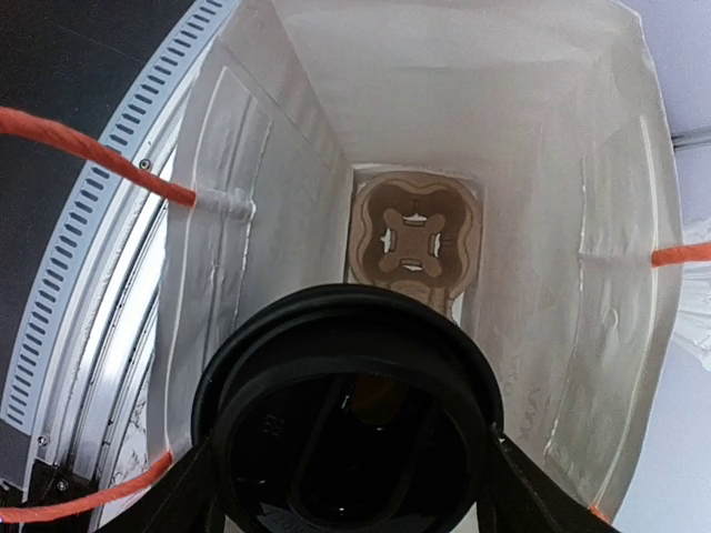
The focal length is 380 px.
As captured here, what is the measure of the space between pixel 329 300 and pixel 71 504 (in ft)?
1.302

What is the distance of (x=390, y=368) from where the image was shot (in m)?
0.077

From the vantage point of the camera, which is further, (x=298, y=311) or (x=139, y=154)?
(x=139, y=154)

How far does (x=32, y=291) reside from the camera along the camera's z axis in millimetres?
256

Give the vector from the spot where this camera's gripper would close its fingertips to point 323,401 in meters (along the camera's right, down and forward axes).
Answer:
(-0.006, -0.020, -0.009)

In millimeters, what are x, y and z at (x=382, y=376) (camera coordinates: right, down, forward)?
(8, 26, 85)

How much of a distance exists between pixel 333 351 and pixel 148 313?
271 millimetres

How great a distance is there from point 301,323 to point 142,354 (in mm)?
264

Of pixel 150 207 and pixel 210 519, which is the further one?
pixel 150 207

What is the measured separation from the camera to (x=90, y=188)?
0.273 m

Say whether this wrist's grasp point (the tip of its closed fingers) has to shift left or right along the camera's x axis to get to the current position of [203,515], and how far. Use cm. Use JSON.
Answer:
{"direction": "left", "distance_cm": 3.7}

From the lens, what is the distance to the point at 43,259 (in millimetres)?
260

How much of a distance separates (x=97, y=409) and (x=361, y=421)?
0.307m

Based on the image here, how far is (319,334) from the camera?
0.087 meters

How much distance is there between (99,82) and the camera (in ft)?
0.883

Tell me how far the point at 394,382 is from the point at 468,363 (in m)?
0.023

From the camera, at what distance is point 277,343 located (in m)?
0.088

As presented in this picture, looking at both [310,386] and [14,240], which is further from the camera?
[14,240]

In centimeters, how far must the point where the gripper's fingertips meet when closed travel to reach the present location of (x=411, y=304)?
4.4

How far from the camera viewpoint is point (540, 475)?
67 mm

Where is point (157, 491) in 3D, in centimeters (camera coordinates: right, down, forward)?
(-3.9, 4.7, 6.3)

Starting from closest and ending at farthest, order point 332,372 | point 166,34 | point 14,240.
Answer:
point 332,372 → point 14,240 → point 166,34

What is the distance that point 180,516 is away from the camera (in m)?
0.066

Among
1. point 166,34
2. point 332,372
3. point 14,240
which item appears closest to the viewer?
point 332,372

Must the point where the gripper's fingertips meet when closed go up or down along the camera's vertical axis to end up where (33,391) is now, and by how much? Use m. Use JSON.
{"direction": "down", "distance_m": 0.064}

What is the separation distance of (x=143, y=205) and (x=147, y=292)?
73mm

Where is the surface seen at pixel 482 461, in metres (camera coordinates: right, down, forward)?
(0.034, 0.049, 0.083)
